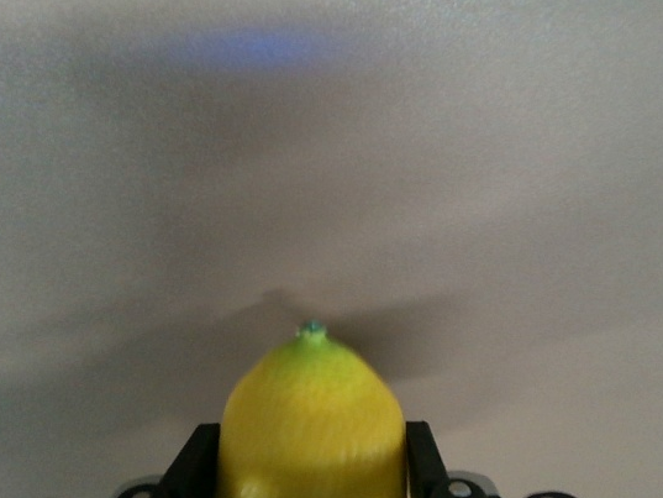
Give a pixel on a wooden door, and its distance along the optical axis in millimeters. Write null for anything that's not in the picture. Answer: null
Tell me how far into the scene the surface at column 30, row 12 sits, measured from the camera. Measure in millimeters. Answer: The surface at column 30, row 12 sits about 133 mm away.
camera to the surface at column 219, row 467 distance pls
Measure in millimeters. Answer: About 131 mm.
